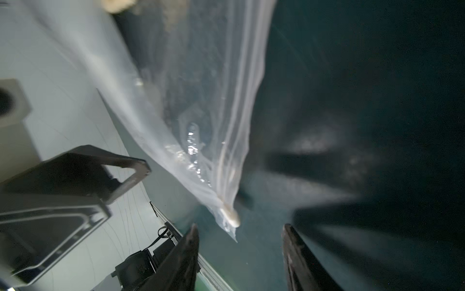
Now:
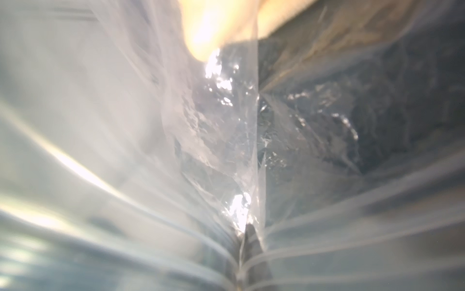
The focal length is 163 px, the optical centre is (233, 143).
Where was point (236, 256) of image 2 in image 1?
moved
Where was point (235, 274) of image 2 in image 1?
moved
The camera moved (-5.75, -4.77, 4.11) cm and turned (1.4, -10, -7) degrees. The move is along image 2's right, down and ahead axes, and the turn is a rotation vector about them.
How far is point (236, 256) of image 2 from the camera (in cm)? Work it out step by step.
Same point in image 1: it moved, so can't triangulate
Estimated depth ≈ 7.1 cm
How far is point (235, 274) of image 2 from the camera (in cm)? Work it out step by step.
Same point in image 1: it moved, so can't triangulate
Estimated depth ≈ 6.2 cm
